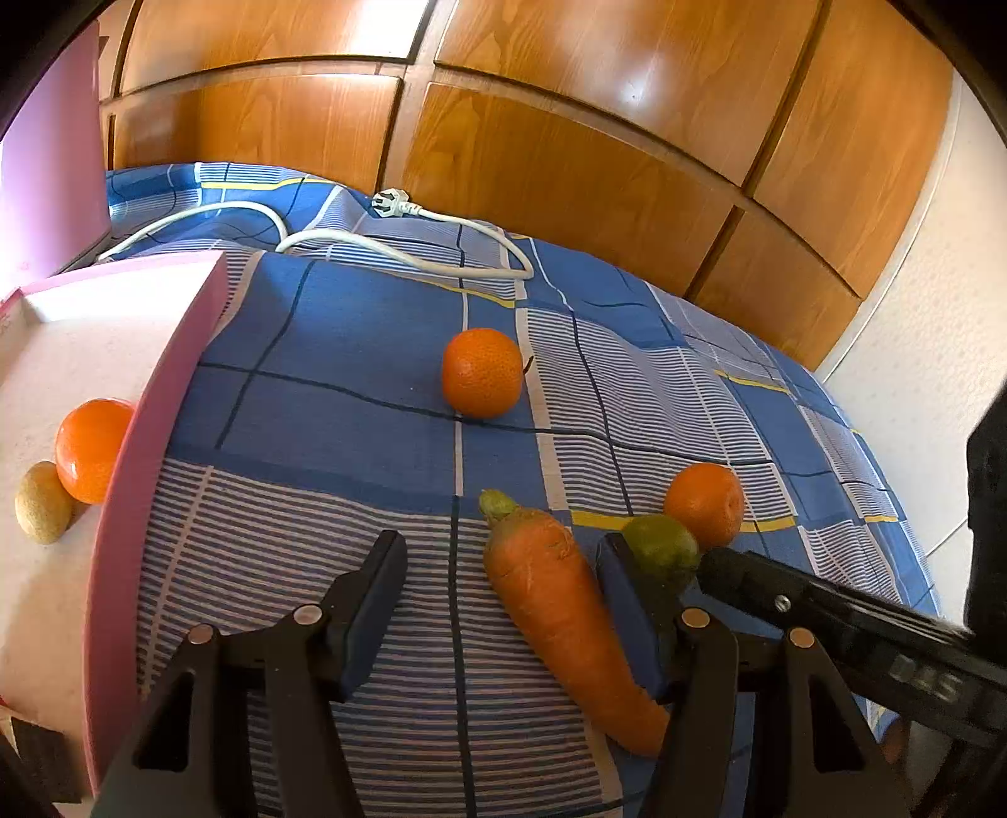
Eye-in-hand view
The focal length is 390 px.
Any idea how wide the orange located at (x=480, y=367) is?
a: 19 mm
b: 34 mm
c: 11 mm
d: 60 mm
b
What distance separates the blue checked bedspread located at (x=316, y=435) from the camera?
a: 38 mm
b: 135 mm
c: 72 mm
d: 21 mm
b
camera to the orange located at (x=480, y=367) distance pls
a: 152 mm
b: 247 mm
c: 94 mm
a
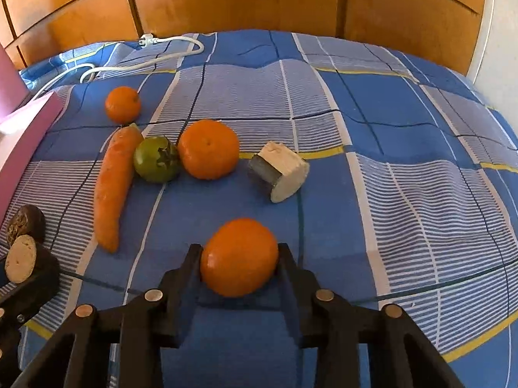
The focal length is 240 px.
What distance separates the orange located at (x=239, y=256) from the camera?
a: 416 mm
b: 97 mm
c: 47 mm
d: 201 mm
b
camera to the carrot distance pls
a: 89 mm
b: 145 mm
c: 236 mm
b
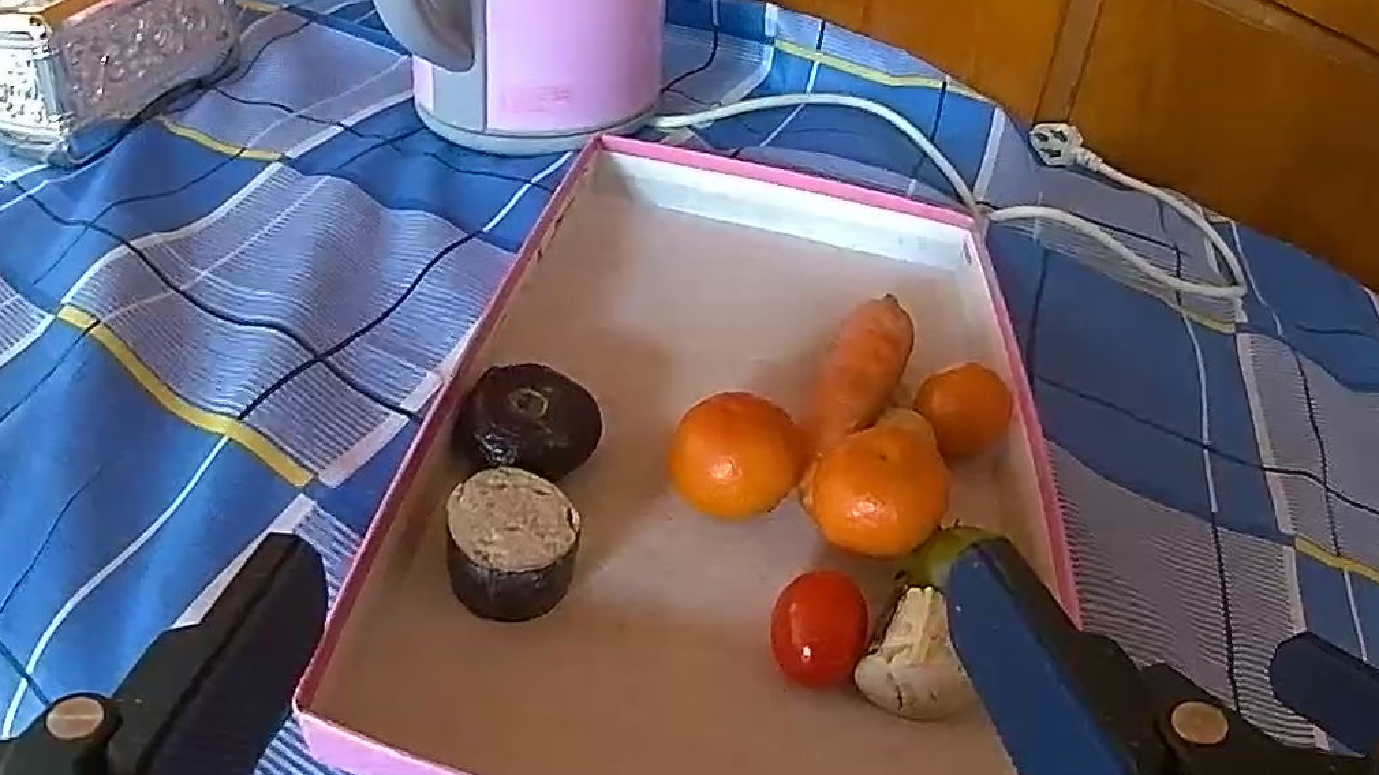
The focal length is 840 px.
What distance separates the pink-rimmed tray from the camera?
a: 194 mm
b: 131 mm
a
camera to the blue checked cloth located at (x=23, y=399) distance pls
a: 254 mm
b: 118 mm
a
